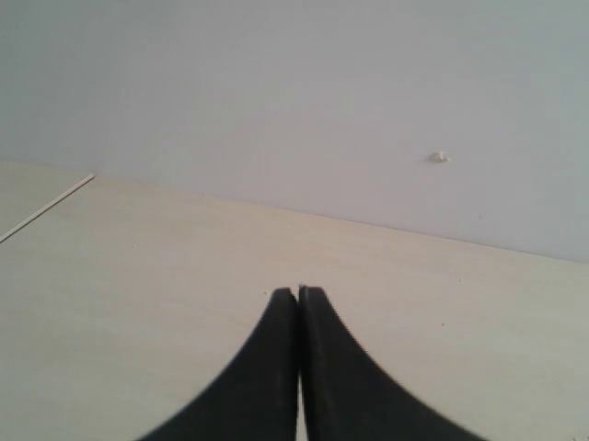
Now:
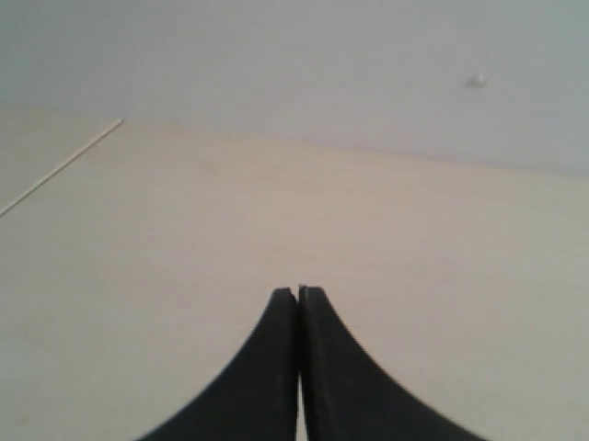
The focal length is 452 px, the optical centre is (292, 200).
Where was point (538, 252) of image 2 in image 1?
[496, 320]
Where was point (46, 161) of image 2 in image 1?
[12, 210]
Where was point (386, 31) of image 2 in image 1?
[355, 104]
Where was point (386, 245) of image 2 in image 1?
[351, 309]
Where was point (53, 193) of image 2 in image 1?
[16, 244]
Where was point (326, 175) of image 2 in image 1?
[294, 235]
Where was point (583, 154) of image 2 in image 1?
[537, 225]
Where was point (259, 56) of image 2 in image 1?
[234, 118]
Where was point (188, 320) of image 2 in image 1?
[145, 384]
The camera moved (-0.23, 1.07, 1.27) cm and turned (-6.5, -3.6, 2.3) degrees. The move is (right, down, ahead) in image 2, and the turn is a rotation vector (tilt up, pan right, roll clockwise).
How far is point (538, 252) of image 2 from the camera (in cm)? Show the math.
In image 1: (496, 320)
Lens distortion: small
With the camera's turn undone = (496, 320) rotated by (6.5, 3.6, -2.3) degrees = (530, 260)
Parallax in x = 530 − 538 = -8 px, too small to triangulate
Depth ≈ 51.1 cm
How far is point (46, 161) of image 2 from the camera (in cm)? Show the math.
In image 1: (12, 210)
Lens distortion: small
With the camera's turn undone = (12, 210) rotated by (6.5, 3.6, -2.3) degrees = (49, 169)
Parallax in y = 169 − 161 = 8 px, too small to triangulate
Depth ≈ 60.2 cm
